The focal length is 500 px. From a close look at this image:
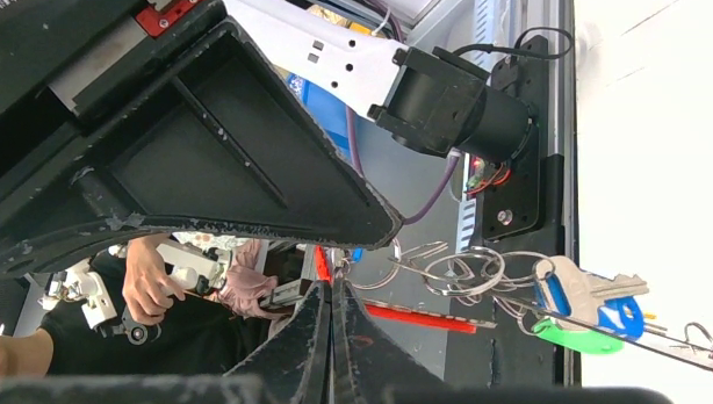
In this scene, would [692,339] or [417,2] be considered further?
[417,2]

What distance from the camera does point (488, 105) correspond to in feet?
1.440

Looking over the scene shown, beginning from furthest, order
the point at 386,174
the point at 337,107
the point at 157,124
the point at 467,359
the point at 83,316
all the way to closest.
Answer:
the point at 83,316 > the point at 337,107 > the point at 386,174 > the point at 467,359 > the point at 157,124

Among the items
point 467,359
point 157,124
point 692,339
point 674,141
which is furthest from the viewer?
point 467,359

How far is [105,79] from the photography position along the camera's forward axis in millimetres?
134

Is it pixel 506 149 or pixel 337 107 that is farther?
pixel 337 107

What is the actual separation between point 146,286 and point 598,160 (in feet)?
2.364

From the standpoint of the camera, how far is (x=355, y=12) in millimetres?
751

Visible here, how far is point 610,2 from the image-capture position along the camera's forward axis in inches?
17.11

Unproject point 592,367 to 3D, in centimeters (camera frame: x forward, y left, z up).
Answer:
(34.3, -16.2, -11.4)

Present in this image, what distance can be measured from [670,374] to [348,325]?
0.281m

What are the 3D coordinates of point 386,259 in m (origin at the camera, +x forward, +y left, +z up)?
(0.646, -0.037, -0.075)

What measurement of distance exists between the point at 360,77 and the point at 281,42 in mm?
71

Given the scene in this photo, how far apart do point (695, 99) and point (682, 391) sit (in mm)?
188

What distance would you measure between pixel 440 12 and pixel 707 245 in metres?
0.521

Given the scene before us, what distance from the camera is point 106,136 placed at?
0.455ft

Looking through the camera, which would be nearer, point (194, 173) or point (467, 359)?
point (194, 173)

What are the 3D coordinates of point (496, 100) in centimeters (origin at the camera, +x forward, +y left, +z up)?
(44.3, -12.0, 8.7)

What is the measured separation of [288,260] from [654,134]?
0.752m

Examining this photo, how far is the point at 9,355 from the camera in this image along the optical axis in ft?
3.106

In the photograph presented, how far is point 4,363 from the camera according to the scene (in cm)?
90.3

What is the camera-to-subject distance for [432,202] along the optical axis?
1.918 feet

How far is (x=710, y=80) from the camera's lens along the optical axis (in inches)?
13.17
